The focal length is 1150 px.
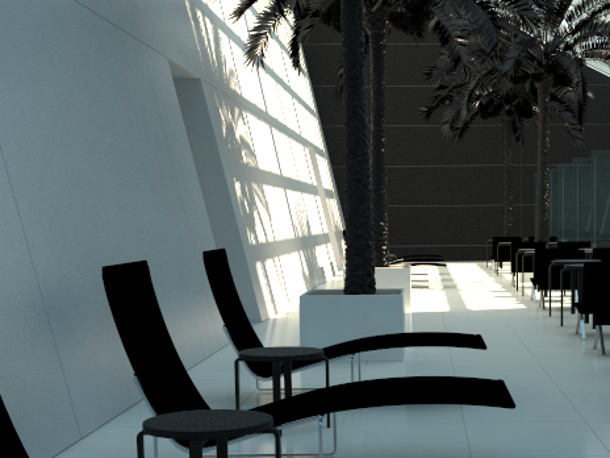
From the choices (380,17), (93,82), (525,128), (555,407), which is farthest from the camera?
(525,128)

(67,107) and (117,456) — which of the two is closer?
(117,456)

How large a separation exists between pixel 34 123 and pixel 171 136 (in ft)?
14.9

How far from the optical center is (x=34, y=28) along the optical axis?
8838 millimetres

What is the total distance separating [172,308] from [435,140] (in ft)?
85.3

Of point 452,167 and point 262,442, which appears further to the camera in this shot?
point 452,167

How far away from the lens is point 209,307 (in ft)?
40.7

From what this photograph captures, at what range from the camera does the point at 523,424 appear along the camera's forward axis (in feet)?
24.5

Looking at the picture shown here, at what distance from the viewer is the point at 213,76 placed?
16.8 meters

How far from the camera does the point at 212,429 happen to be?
4776 mm

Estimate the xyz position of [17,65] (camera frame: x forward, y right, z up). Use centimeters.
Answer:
(821, -190, 107)

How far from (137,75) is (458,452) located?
644 cm

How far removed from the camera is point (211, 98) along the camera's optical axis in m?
16.1

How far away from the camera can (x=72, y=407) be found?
7410 mm

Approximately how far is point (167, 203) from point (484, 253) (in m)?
25.2

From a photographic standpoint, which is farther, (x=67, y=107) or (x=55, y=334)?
(x=67, y=107)

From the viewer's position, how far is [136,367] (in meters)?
5.79

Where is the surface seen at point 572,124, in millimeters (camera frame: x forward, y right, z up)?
(32034, 7502, 2933)

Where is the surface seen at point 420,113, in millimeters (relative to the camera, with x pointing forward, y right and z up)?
(33733, 3371, 3306)

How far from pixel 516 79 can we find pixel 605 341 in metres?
13.0

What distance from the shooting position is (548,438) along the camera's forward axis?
22.7 feet

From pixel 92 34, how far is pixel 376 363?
152 inches

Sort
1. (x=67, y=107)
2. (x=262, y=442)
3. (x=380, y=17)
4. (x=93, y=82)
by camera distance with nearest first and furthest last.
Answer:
(x=262, y=442) < (x=67, y=107) < (x=93, y=82) < (x=380, y=17)
